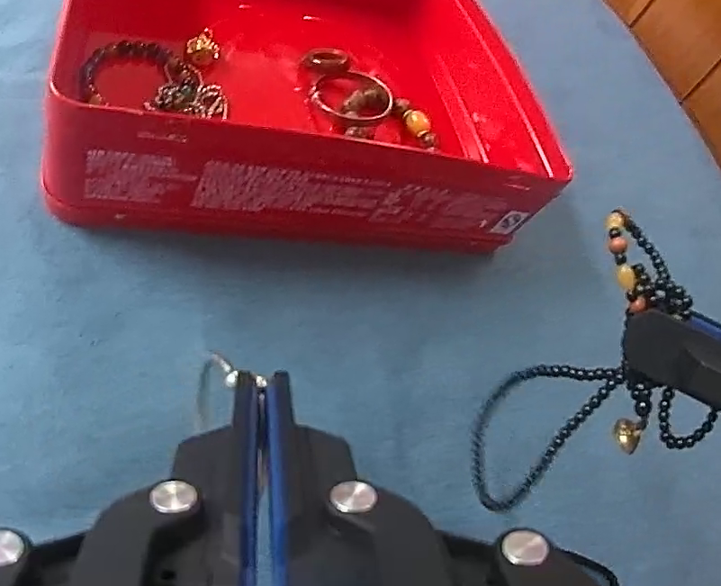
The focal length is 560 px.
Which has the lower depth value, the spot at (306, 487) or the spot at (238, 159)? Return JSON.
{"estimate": "spot at (306, 487)"}
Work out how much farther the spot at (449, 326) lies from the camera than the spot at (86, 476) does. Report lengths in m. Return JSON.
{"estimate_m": 0.109}
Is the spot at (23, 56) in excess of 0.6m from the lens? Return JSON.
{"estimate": false}
